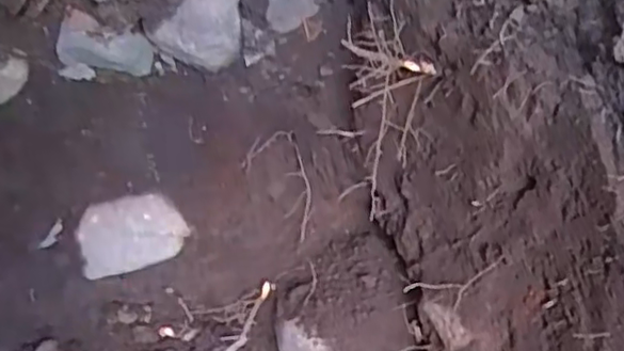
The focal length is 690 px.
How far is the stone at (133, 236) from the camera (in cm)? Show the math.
Opposite edges: (79, 249), (186, 222)
Actual span ≈ 21.7 cm
Span in pixels = sqrt((186 - 79)^2 + (249 - 222)^2) = 110 px
Depth = focal length * actual span / span in pixels = 690 * 21.7 / 110 = 136.1 cm
